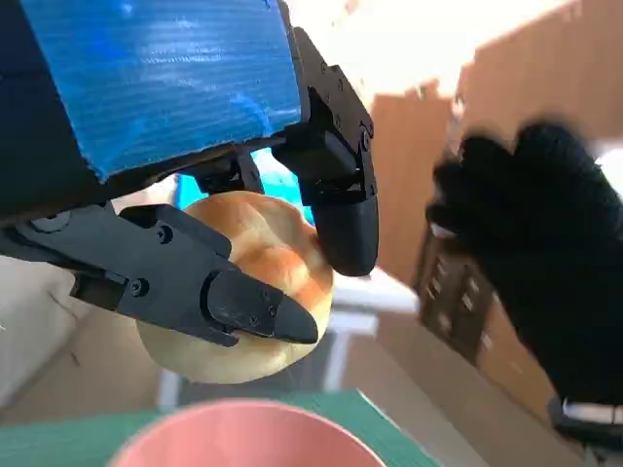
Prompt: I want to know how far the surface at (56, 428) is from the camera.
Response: The depth is 14.5 in.

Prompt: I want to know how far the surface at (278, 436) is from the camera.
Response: The depth is 13.0 in.

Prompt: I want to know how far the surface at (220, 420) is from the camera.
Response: The depth is 12.4 in.

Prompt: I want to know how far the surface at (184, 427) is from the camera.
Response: The depth is 11.6 in.

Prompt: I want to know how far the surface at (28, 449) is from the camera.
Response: The depth is 13.3 in.

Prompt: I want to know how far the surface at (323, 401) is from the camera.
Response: The depth is 21.2 in.

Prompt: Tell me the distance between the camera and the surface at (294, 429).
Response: Somewhere near 13.1 in.

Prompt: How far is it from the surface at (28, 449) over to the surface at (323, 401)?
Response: Just about 13.3 in.

